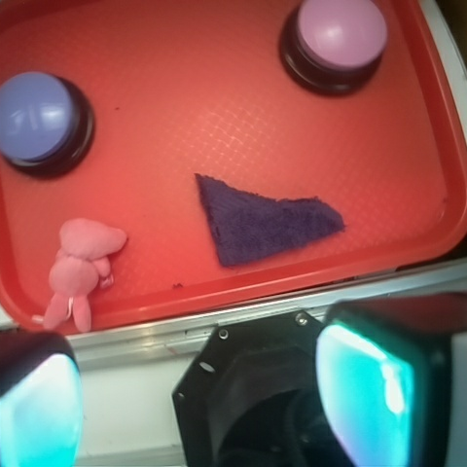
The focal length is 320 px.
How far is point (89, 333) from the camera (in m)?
0.258
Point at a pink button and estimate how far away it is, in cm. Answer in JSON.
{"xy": [341, 28], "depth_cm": 22.8}
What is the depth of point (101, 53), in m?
0.274
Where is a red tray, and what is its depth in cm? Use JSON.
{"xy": [433, 146], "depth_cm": 26.2}
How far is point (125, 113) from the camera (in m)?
0.271
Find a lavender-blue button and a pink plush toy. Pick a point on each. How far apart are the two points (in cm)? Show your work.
Lavender-blue button: at (34, 117), depth ≈ 23.9 cm
Pink plush toy: at (78, 269), depth ≈ 23.9 cm
Gap in the image plane ≈ 12.2 cm
Depth gap = 23.9 - 23.9 = 0.0 cm
Distance = sqrt(gap in the image plane^2 + depth gap^2) = sqrt(12.2^2 + 0.0^2) = 12.2 cm
